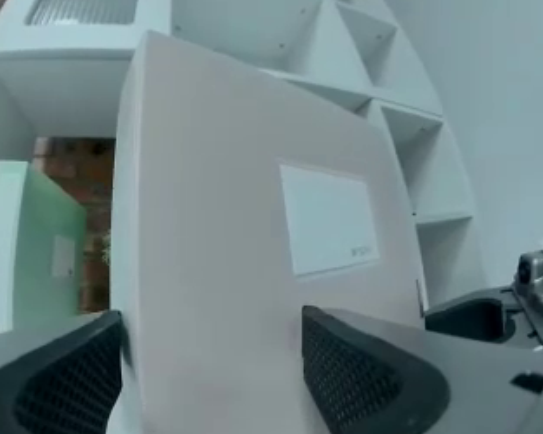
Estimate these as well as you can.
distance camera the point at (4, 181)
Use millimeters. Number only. 178
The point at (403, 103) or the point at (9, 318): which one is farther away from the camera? point at (403, 103)
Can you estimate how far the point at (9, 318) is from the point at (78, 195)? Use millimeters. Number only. 405
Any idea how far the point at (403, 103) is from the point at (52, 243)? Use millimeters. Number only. 702
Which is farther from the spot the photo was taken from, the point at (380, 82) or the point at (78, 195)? point at (380, 82)
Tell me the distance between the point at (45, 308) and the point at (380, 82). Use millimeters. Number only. 991
